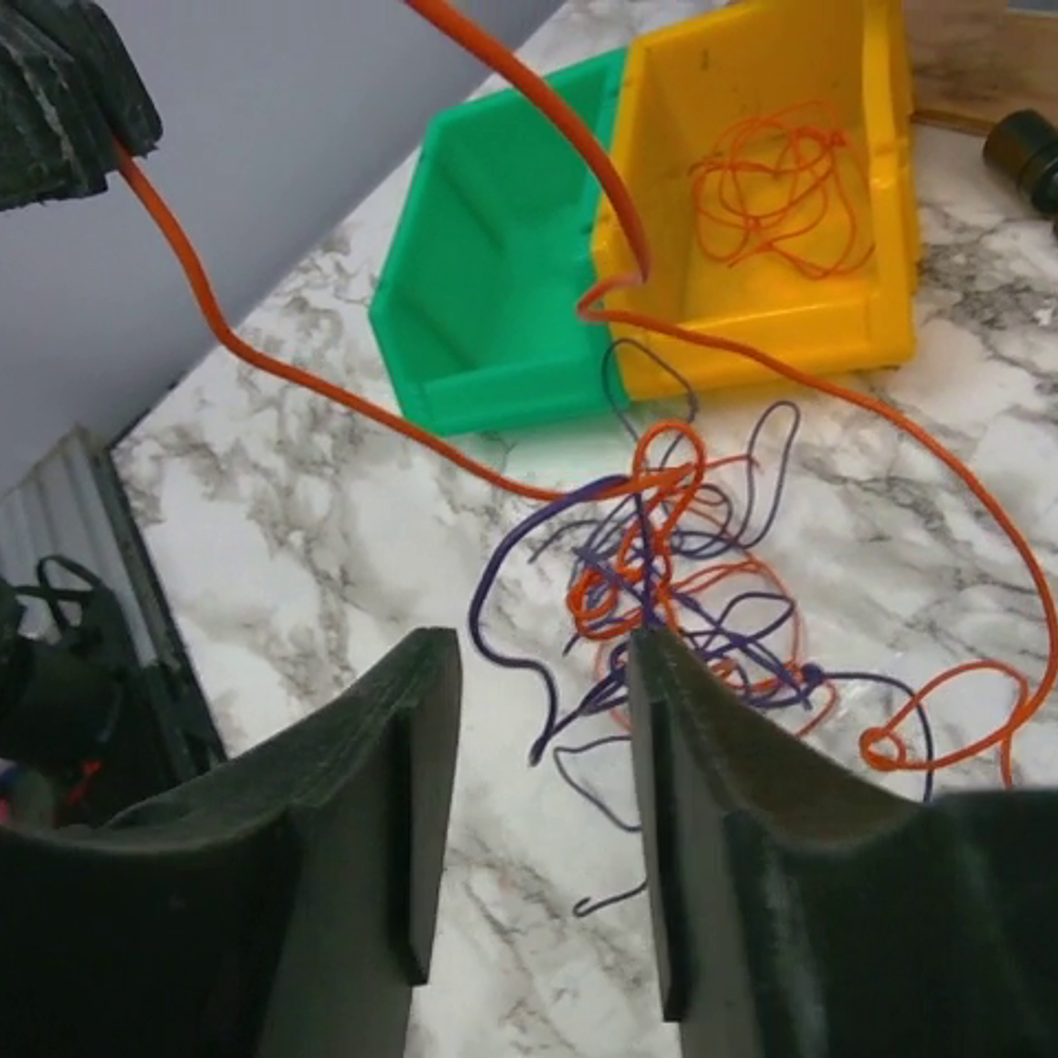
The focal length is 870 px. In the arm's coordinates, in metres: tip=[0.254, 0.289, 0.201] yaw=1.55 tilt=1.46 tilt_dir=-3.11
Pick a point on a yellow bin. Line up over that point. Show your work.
Yellow bin: pixel (715, 71)
Spot straight below the gripper: (804, 864)
Error right in the picture ≈ 0.029 m, ignoring height (the point only appears left of the landing spot because of the viewpoint)
Error up in the picture ≈ 0.350 m
Picture right, in the arm's axes = (cos(yaw), sin(yaw)) = (cos(1.55), sin(1.55)) = (0.021, 1.000)
Picture up, in the arm's axes = (-sin(yaw), cos(yaw)) = (-1.000, 0.021)
Move = error right × picture right + error up × picture up = 0.029 × (0.021, 1.000) + 0.350 × (-1.000, 0.021) = (-0.349, 0.036) m
New position = tip + move = (0.254, 0.289) + (-0.349, 0.036) = (-0.095, 0.325) m
Length of the move = √((-0.349)² + 0.036²) = 0.351 m
Lined up before moving (within 0.02 m)? 0.351 ≥ 0.02, so no
